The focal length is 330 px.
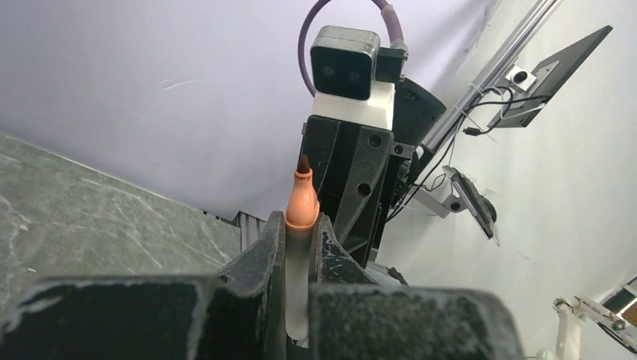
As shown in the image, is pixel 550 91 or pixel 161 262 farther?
pixel 550 91

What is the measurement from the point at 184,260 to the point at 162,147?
258mm

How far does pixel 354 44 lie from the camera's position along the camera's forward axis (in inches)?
7.83

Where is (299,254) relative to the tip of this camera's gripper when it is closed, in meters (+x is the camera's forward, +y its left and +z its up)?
(-0.013, 0.002, -0.013)

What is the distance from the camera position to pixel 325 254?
0.310ft

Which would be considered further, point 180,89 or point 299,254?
point 180,89

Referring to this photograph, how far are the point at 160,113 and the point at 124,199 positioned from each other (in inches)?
7.12

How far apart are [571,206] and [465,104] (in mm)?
1025

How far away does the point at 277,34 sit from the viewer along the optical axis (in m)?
0.617

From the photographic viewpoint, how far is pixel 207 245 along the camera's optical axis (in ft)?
1.994

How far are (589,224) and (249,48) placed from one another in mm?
1674

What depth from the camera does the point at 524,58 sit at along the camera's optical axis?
3.068 feet

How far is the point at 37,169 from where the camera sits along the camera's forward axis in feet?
1.698

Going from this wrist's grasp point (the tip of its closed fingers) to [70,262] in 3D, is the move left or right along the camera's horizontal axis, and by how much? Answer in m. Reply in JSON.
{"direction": "left", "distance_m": 0.317}

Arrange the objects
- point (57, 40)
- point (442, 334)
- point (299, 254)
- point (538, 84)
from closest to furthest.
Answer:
point (442, 334) → point (299, 254) → point (57, 40) → point (538, 84)

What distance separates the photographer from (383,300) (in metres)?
0.033

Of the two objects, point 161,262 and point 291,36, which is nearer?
point 161,262

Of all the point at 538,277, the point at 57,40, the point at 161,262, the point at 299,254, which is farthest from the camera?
the point at 538,277

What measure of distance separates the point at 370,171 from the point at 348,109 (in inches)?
1.94

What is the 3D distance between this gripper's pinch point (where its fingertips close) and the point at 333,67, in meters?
0.110

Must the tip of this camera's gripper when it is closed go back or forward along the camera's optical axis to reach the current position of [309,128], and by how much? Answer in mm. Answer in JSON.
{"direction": "forward", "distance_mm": 65}

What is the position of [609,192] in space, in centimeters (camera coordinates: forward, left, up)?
(137.5, -125.2, -4.4)

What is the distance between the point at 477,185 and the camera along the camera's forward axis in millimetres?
1179

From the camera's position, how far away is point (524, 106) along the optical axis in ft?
2.083

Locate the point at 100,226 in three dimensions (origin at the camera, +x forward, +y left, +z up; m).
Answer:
(0.495, 0.335, -0.069)

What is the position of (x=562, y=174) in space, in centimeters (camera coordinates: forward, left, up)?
(126.1, -96.2, 3.0)

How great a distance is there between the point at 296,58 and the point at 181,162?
1.063 ft
